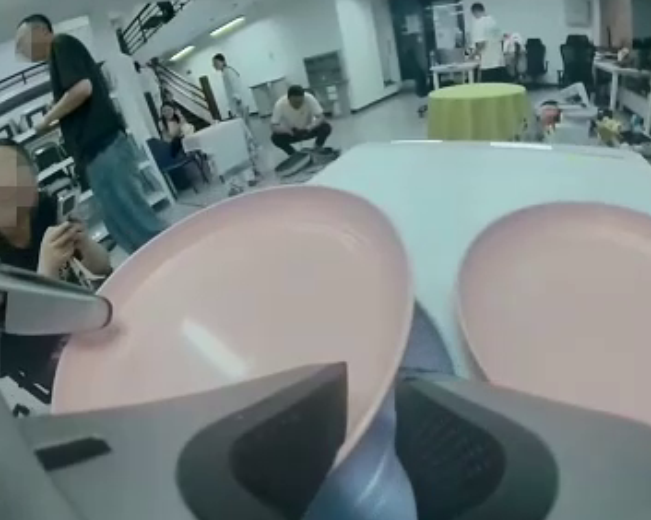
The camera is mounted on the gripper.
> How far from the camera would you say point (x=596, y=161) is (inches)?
12.3 in
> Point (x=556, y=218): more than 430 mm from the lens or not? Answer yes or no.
no
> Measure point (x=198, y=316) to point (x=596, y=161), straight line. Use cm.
57.8 cm
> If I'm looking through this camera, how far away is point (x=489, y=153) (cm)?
42.8 cm
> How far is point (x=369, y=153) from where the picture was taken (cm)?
56.6 cm
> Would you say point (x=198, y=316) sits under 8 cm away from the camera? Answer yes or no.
no
